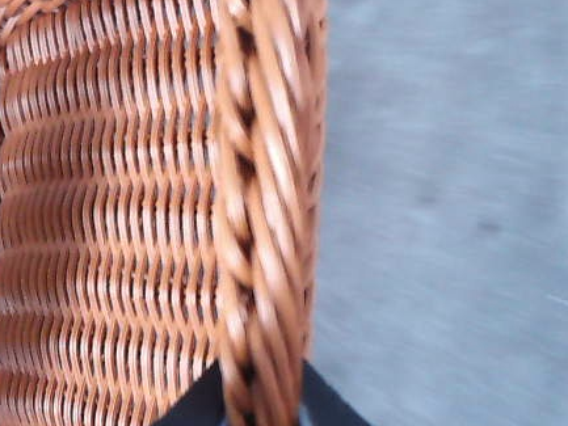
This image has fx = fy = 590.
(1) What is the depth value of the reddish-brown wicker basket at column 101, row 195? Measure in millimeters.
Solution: 208 mm
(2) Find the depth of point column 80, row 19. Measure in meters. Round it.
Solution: 0.21 m
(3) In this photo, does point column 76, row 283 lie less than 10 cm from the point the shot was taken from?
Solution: no
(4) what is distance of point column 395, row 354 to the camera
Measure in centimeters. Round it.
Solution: 23 cm
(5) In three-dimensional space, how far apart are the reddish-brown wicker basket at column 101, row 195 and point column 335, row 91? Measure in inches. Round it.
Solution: 4 in
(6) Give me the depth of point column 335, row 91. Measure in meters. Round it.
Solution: 0.25 m
